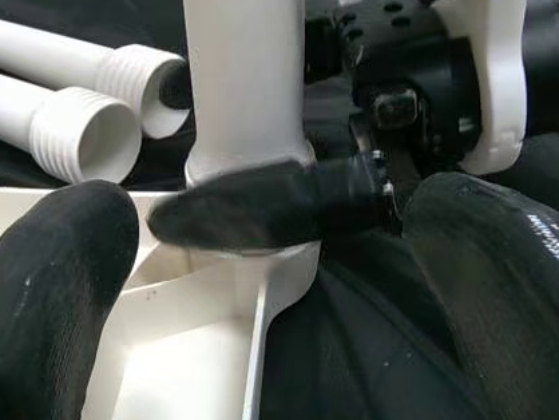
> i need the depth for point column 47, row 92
approx. 26 centimetres
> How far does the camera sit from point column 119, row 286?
approx. 10 centimetres
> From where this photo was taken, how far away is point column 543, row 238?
approx. 7 centimetres
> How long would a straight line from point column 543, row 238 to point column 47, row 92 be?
approx. 25 centimetres
